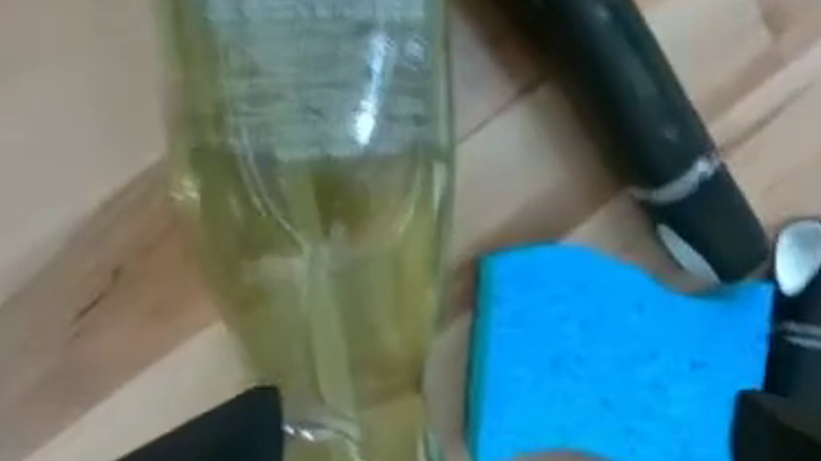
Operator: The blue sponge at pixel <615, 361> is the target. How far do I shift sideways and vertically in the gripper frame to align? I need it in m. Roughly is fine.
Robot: Right 0.04 m and down 0.04 m
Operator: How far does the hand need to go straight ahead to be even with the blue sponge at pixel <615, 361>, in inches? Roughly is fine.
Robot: 4 in
